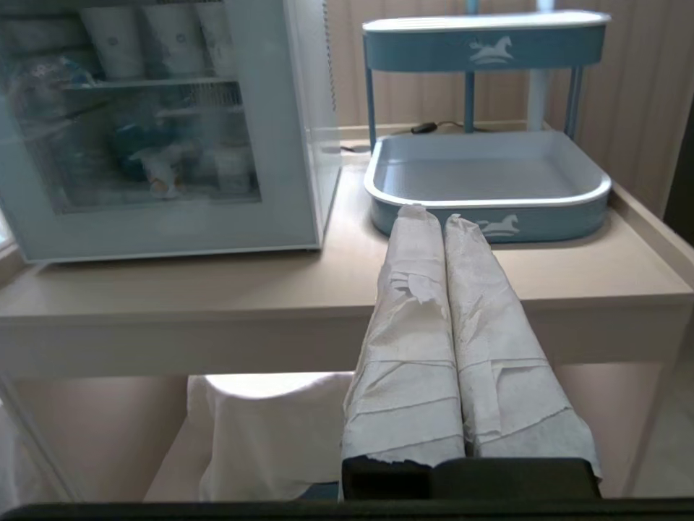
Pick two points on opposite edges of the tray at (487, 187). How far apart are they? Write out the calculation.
True size ≈ 32.8 cm
Opposite edges: (367, 191), (611, 184)
Size in pixels = sqrt((611 - 367)^2 + (191 - 184)^2) = 244 px
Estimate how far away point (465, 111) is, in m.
0.875
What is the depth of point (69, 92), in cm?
53.5
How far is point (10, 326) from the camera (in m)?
0.520
